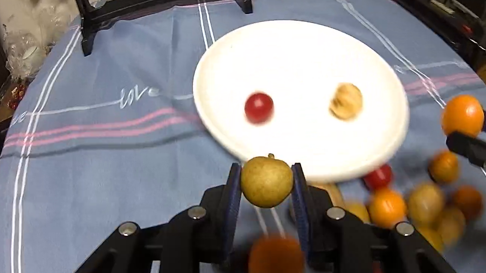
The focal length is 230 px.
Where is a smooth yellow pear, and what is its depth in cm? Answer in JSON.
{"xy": [267, 181], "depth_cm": 10.2}
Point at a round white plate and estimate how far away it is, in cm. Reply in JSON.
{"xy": [303, 52], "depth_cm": 33.2}
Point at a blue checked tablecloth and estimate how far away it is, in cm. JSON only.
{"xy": [115, 173], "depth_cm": 19.6}
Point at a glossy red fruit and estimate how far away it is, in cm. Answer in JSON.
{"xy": [259, 108], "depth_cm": 23.1}
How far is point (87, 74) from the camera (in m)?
0.291
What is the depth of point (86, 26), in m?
0.335
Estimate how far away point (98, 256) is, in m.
0.046
